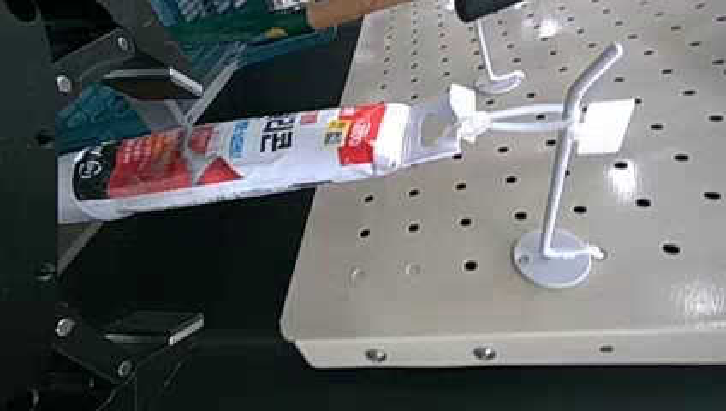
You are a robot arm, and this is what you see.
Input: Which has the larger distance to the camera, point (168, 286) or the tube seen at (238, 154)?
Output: point (168, 286)
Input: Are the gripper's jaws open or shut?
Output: The gripper's jaws are open.
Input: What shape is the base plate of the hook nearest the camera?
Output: The base plate is round, like a flat disc.
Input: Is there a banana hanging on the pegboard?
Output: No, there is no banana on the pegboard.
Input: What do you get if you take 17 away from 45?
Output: Taking 17 away from 45 leaves 28.
